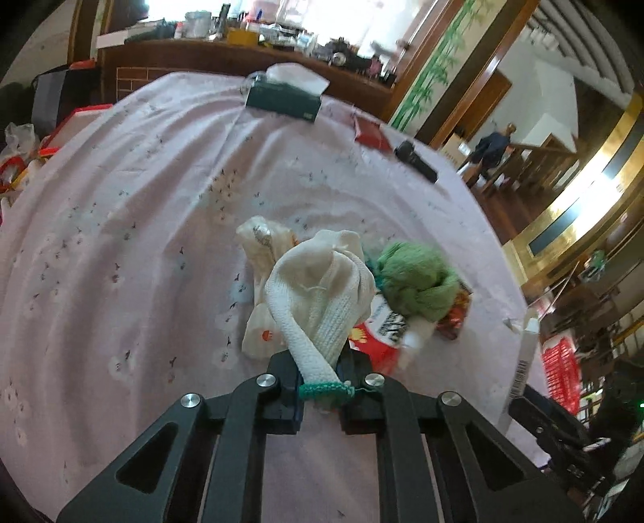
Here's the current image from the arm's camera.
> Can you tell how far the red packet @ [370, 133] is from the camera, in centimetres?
49.3 centimetres
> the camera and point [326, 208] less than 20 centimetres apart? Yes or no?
no
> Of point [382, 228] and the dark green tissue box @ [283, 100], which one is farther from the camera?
the dark green tissue box @ [283, 100]
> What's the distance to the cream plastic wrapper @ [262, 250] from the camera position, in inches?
7.8 inches
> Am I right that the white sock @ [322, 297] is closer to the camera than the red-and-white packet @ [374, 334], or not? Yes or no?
yes
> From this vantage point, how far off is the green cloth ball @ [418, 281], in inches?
8.2 inches
